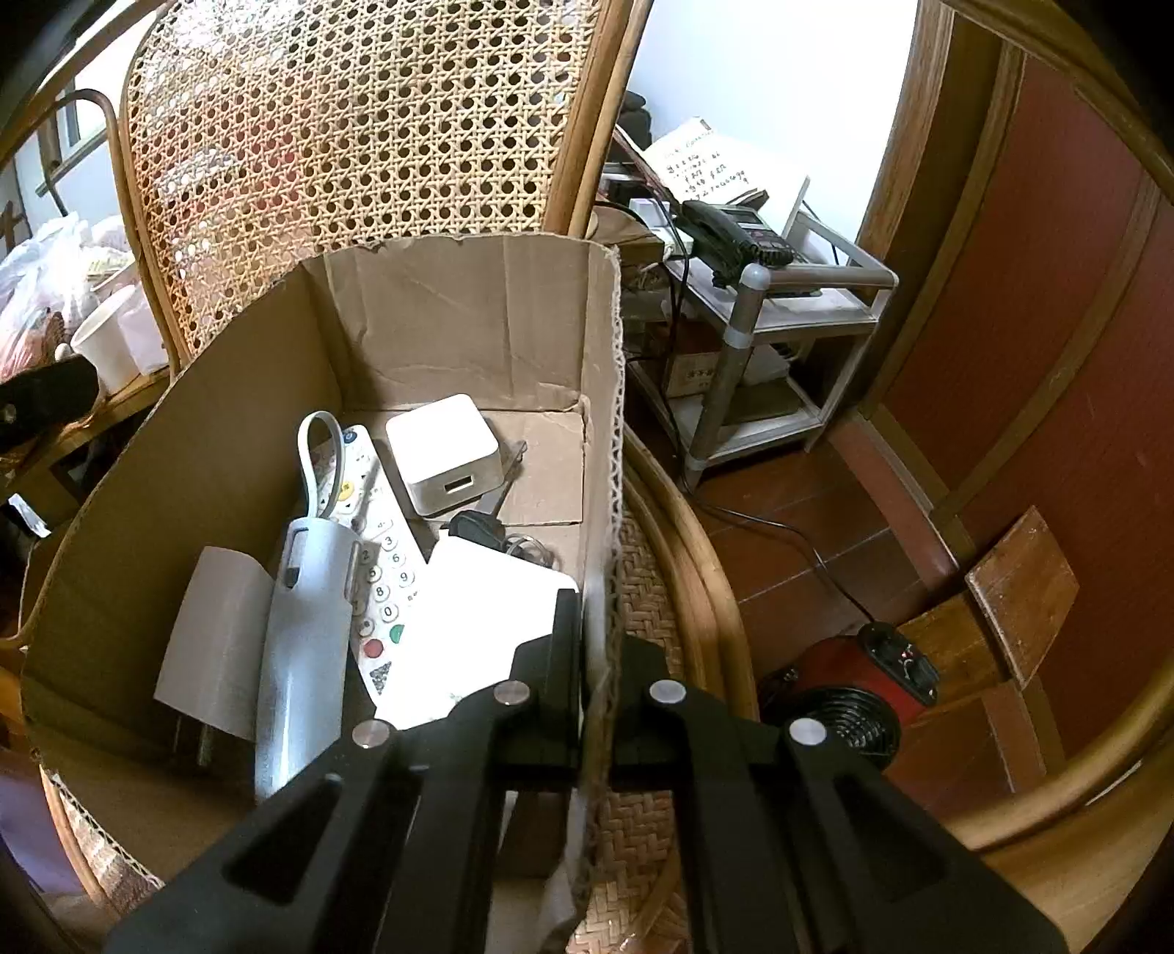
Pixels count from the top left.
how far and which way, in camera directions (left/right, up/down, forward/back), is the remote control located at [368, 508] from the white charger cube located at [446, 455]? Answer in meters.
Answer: Left by 0.034 meters; down by 0.023 meters; back by 0.011 meters
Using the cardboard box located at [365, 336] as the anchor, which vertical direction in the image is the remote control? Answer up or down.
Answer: Down
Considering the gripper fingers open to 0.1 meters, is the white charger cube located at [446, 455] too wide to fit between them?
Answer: No
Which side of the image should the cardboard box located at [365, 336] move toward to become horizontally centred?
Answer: Right
